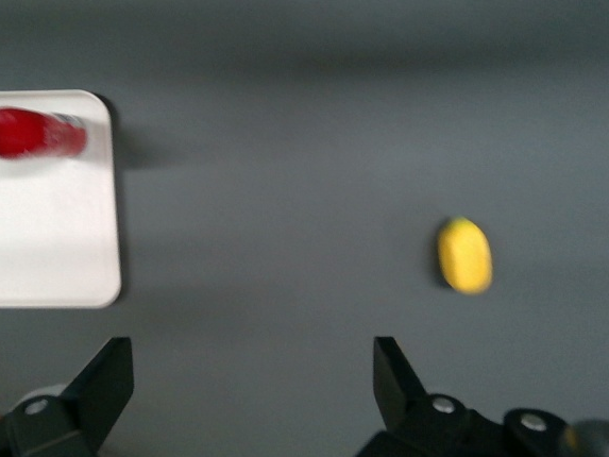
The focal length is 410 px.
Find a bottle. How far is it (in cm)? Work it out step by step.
Pixel: (7, 132)
Edges: (7, 107), (7, 157)
Span in the image = 157 - 107 = 50 px
Actual span ≈ 4.7 cm
Distance from the camera = focal length * actual span / span in the image = 410 * 4.7 / 50 = 38.5 cm
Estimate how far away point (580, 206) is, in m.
0.512
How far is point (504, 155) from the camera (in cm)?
50.4
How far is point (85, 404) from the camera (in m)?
0.107
